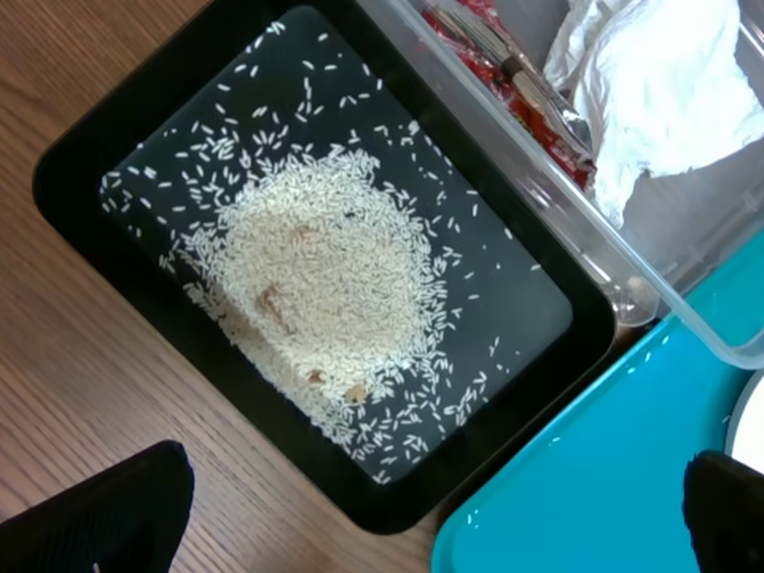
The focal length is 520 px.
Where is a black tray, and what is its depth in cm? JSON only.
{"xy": [384, 508], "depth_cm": 31.1}
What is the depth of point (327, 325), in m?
0.309
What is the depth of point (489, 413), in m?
0.321
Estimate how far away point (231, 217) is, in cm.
29.8
